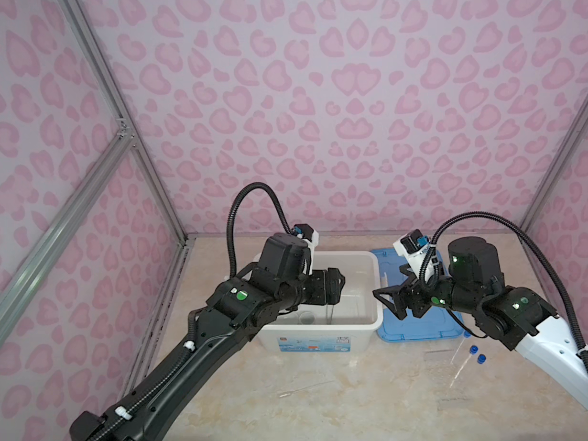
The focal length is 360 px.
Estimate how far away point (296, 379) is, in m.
0.911
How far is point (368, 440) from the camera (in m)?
0.819
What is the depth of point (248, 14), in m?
0.785
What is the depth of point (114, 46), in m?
0.818
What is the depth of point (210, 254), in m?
1.190
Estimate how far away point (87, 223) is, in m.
0.832
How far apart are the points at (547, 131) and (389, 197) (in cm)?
46.8
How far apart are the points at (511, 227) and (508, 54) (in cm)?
53.8
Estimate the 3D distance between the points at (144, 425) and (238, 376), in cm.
52.4
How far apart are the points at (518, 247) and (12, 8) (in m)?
1.388
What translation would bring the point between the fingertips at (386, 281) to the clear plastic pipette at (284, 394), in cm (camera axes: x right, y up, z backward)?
-22.9, -28.7, -15.8
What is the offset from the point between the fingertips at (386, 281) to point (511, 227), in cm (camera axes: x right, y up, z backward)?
17.0, 9.0, 16.3
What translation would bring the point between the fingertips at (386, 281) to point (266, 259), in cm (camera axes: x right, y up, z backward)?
-20.8, 4.1, 18.4
